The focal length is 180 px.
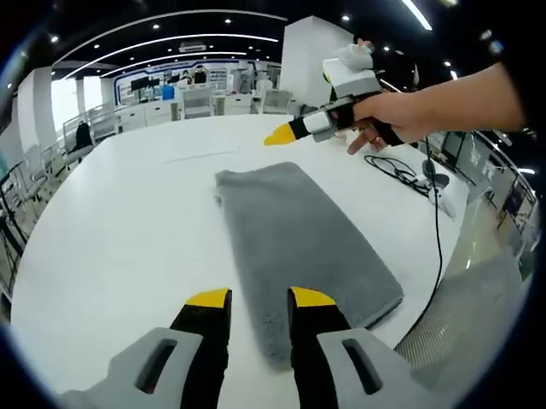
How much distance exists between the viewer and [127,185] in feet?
1.113

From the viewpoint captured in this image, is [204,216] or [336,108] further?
[204,216]

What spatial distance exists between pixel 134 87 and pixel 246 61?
3746mm

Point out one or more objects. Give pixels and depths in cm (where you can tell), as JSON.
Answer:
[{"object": "grey towel", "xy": [299, 239], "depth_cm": 25.2}, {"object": "white table", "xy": [119, 239], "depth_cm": 22.1}, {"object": "black cable", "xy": [437, 215]}]

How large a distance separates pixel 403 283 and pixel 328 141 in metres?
0.659

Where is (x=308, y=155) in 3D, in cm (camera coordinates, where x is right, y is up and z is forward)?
(13.1, 16.4, 54.2)

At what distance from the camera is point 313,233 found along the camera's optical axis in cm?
25.8

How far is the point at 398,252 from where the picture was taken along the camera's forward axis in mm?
253

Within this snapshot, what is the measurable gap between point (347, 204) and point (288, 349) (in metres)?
0.300

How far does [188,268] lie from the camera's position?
8.16 inches

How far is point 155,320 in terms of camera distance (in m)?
0.144

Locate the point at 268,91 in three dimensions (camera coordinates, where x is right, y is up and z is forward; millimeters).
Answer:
(26, 1793, 2380)

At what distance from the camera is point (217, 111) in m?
2.393

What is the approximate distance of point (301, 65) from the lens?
257.3 cm

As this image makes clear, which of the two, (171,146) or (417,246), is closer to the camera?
(417,246)

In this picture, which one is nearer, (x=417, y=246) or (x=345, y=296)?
(x=345, y=296)

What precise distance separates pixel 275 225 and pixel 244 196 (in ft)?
0.268

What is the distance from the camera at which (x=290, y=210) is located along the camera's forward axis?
0.974 ft
